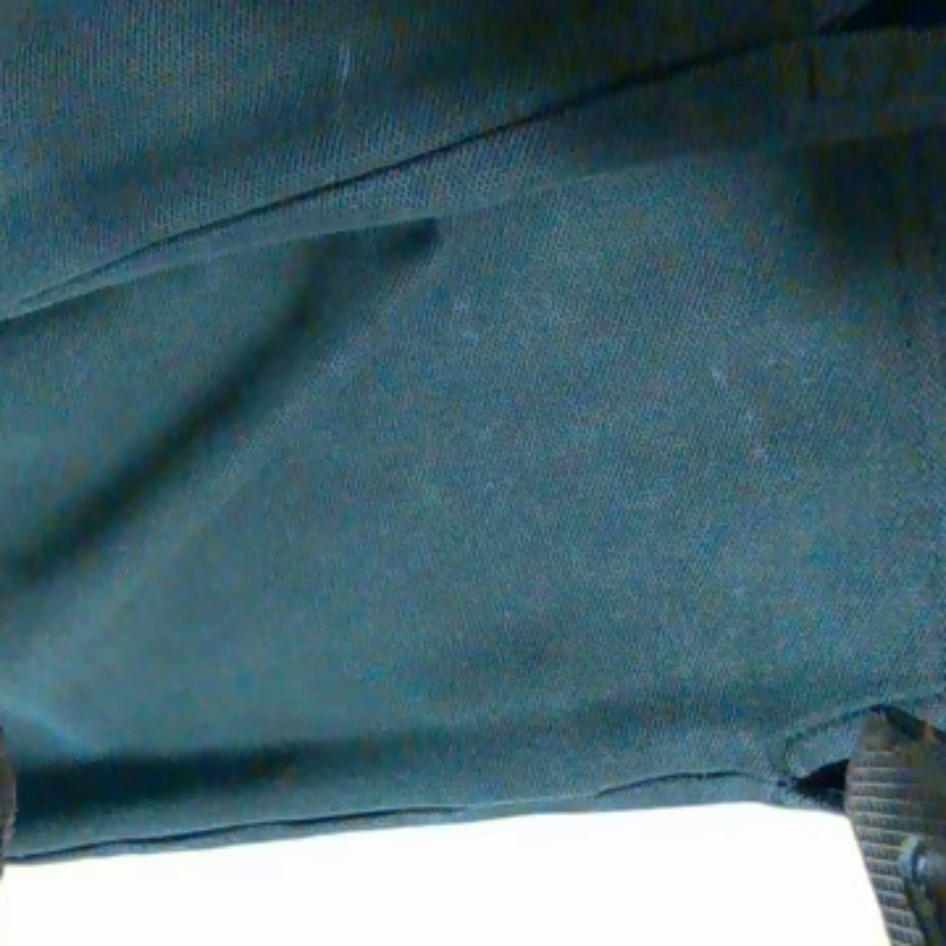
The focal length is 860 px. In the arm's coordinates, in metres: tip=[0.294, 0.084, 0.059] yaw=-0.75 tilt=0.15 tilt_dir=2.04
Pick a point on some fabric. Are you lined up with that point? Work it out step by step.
Fabric: pixel (335, 398)
Going straight down, the gripper lands at: (479, 517)
Gap right in the picture ≈ -0.026 m
Gap up in the picture ≈ 0.022 m
Picture right, in the arm's axes = (cos(yaw), sin(yaw)) = (cos(-0.75), sin(-0.75)) = (0.732, -0.682)
Picture up, in the arm's axes = (-sin(yaw), cos(yaw)) = (0.682, 0.732)
Move = gap right × picture right + gap up × picture up = -0.026 × (0.732, -0.682) + 0.022 × (0.682, 0.732) = (-0.004, 0.034) m
New position = tip + move = (0.294, 0.084) + (-0.004, 0.034) = (0.290, 0.118) m
Length of the move = √((-0.004)² + 0.034²) = 0.034 m
Lined up (within 0.02 m)? 0.034 ≥ 0.02, so no
